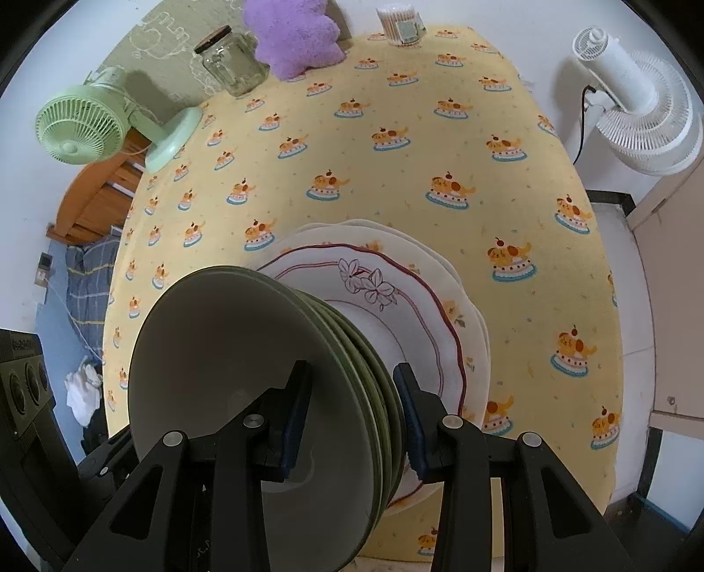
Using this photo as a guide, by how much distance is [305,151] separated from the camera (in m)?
0.266

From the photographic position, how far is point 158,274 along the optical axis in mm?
312

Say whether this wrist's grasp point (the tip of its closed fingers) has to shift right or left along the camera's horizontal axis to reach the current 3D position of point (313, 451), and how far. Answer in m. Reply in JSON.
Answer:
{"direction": "left", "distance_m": 0.018}

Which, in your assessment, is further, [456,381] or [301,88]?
[301,88]

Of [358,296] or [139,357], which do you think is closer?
[139,357]

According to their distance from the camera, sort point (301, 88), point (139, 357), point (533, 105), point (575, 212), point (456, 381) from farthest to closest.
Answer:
point (301, 88) → point (533, 105) → point (575, 212) → point (456, 381) → point (139, 357)

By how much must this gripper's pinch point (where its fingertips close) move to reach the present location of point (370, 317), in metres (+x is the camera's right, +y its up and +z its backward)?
(0.013, 0.026, -0.048)

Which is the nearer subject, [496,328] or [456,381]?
[456,381]

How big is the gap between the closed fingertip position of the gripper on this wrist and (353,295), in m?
0.063

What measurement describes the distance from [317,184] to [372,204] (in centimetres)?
6.6

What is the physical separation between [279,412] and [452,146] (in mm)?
255

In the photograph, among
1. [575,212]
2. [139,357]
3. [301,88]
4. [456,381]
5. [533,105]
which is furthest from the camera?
[301,88]

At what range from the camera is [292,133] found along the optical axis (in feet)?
0.922

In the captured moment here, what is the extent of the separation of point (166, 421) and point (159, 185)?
459mm

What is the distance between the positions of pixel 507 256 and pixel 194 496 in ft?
0.751

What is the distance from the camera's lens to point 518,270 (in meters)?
0.176

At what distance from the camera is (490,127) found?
0.205 metres

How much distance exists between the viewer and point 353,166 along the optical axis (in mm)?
241

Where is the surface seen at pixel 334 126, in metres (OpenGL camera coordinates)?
(-0.017, 0.200, -0.262)

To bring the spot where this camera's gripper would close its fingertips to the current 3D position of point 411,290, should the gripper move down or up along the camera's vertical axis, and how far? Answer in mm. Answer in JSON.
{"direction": "up", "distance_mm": 43}

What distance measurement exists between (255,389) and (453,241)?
0.569 feet

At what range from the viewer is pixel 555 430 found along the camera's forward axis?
142mm

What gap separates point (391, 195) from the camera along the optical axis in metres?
0.222

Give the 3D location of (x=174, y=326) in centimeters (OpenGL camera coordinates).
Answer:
(-8.2, -1.2, -10.7)

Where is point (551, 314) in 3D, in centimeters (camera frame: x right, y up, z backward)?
(15.0, -1.0, -16.2)

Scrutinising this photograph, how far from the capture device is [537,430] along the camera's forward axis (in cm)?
14.7

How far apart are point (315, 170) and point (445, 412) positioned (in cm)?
25.3
